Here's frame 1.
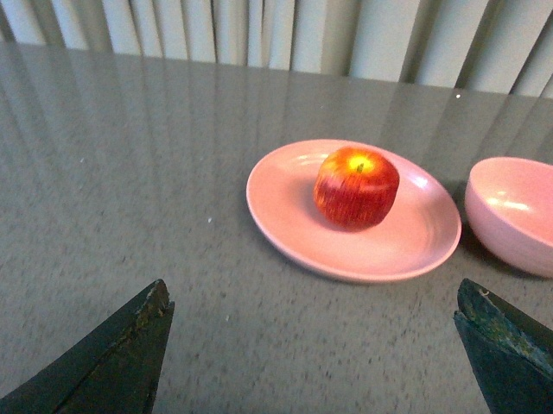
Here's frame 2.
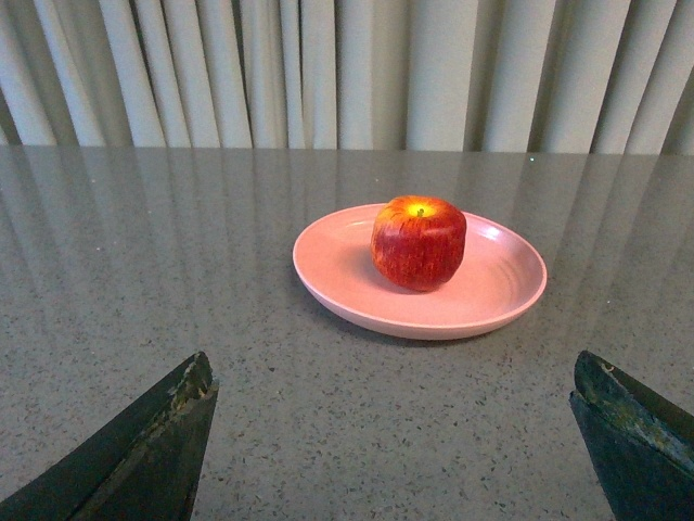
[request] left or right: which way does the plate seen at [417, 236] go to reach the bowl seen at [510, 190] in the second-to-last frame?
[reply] right
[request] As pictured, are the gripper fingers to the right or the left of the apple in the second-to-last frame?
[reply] left
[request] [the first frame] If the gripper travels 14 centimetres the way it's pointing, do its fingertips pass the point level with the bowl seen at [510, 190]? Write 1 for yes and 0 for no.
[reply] 0
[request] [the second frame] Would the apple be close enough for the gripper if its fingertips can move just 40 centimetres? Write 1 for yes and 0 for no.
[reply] 1
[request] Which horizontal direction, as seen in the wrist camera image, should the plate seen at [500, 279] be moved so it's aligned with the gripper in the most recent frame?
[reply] left
